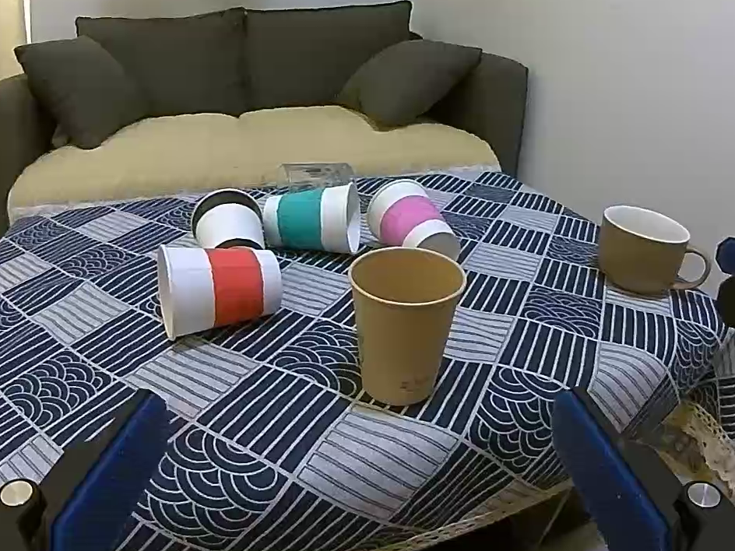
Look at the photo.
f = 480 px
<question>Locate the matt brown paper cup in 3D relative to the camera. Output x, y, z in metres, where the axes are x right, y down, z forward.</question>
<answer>(0.023, 0.041, 0.271)</answer>
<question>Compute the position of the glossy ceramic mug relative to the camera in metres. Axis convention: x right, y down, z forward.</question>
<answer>(0.273, -0.011, 0.410)</answer>
